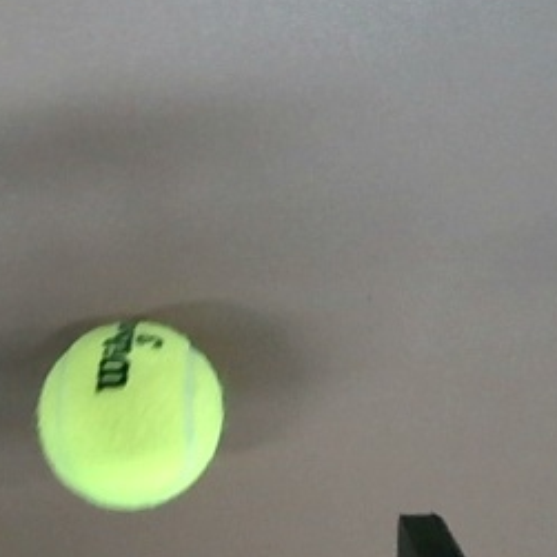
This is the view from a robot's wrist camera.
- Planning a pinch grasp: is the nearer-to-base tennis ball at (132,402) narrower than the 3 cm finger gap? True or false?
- False.
